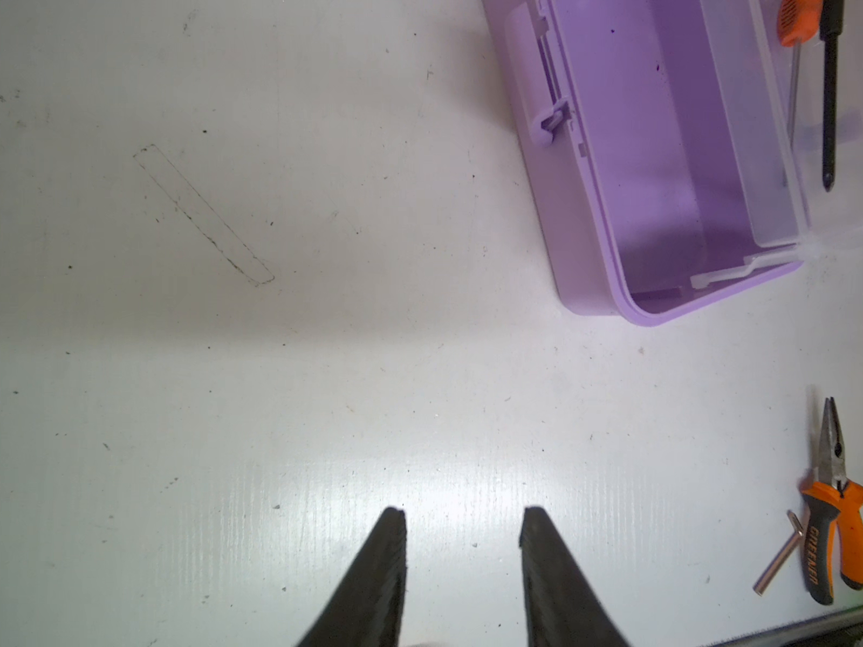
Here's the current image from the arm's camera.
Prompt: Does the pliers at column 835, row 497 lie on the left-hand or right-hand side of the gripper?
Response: Right.

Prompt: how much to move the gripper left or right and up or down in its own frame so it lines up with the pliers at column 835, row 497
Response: Right 12.5 inches, down 6.8 inches.

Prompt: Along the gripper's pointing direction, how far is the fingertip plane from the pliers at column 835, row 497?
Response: Roughly 5.8 inches.

